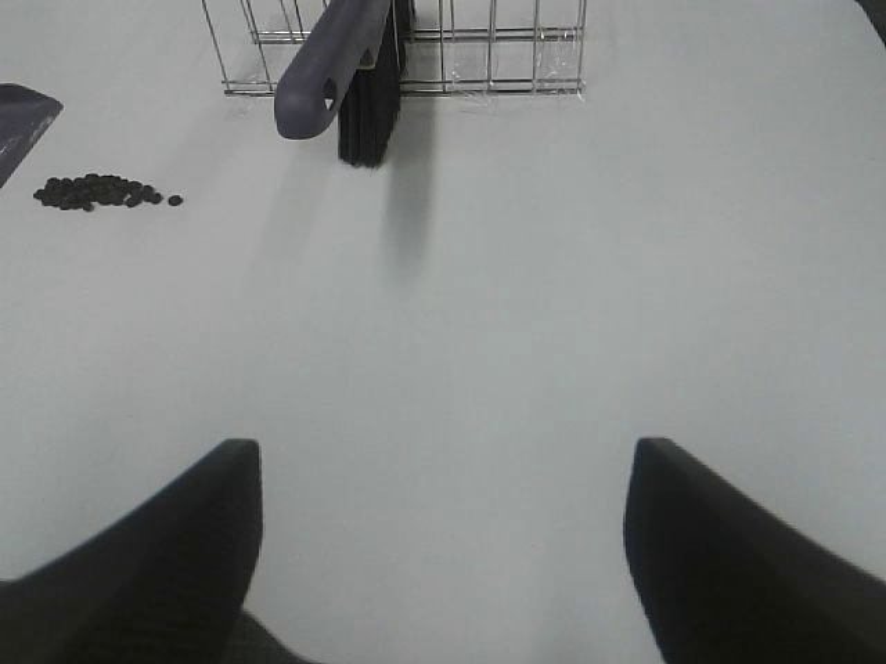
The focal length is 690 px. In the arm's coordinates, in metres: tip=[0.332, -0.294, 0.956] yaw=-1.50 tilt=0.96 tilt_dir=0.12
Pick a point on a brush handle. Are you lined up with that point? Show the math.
Brush handle: at (342, 42)
Spot straight below the gripper: below the picture
Gap right in the picture ~ -0.059 m
Gap up in the picture ~ 0.293 m
Picture right, in the arm's axes = (cos(yaw), sin(yaw)) = (cos(-1.50), sin(-1.50)) = (0.071, -0.997)
Picture up, in the arm's axes = (-sin(yaw), cos(yaw)) = (0.997, 0.071)
Move = gap right * picture right + gap up * picture up = -0.059 * (0.071, -0.997) + 0.293 * (0.997, 0.071) = (0.288, 0.080) m
Target = tip + move = (0.332, -0.294) + (0.288, 0.080) = (0.620, -0.214) m
Length of the move = sqrt(0.288**2 + 0.080**2) = 0.299 m
Lined up (within 0.02 m)? 0.299 >= 0.02, so no
